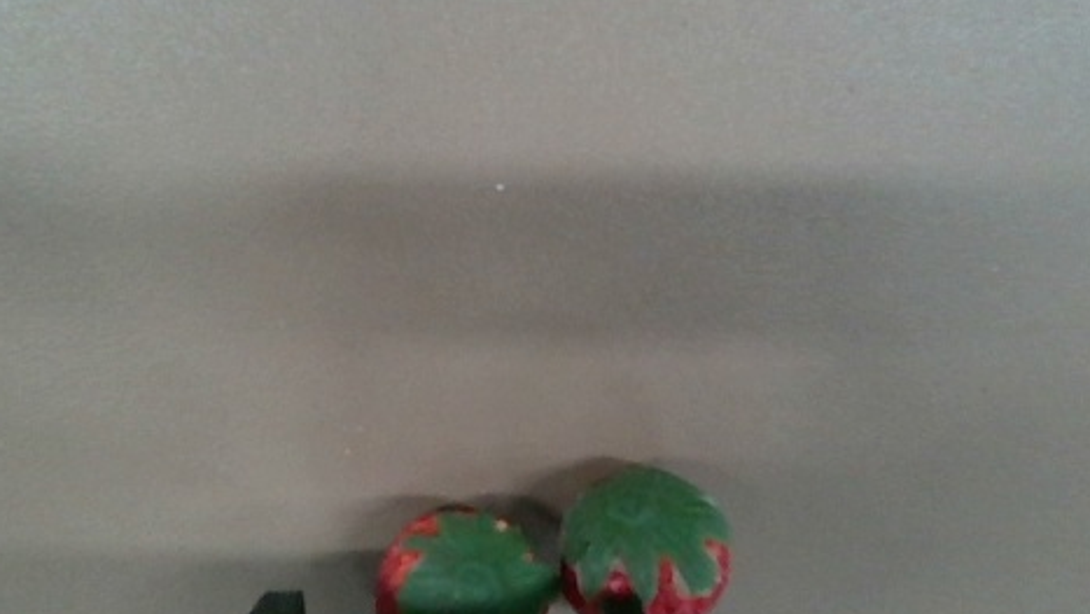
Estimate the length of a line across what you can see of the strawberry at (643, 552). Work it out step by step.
True size ≈ 3.0 cm
Edge pixels: (562, 548), (730, 557)
Size in pixels = sqrt((730 - 562)^2 + (557 - 548)^2) = 168 px
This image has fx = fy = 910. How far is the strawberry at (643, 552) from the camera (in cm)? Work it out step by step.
Depth = focal length * true size / size in pixels = 910 * 3.0 / 168 = 16.2 cm
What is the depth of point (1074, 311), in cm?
17.2
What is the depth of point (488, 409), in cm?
16.4
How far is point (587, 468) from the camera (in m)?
0.170
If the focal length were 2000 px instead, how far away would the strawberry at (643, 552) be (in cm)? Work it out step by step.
Depth = focal length * true size / size in pixels = 2000 * 3.0 / 168 = 35.7 cm
